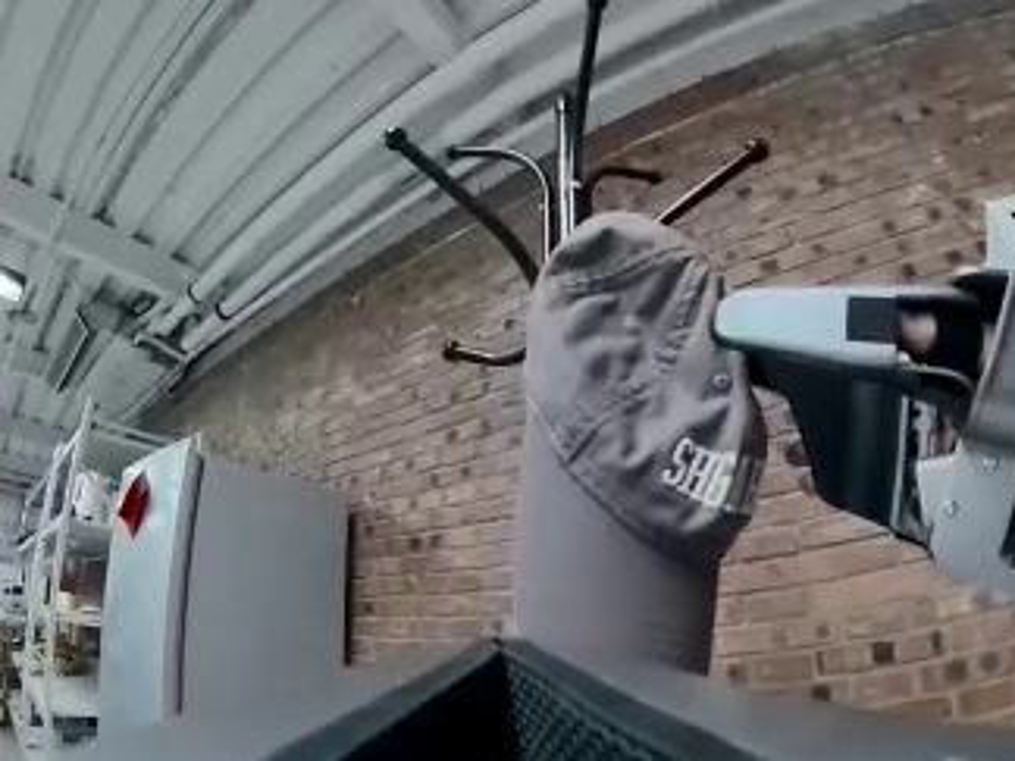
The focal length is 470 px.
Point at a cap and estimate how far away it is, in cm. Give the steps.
Pixel: (643, 446)
Edge pixels: (527, 433), (765, 447)
Span in the image = √((765 − 527)² + (447 − 433)²) = 238 px
True span ≈ 11.1 cm
Distance from the camera = focal length × true span / span in the image = 470 × 11.1 / 238 = 21.9 cm
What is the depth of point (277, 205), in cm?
167.1
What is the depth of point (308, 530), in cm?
128.2
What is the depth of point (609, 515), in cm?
20.1
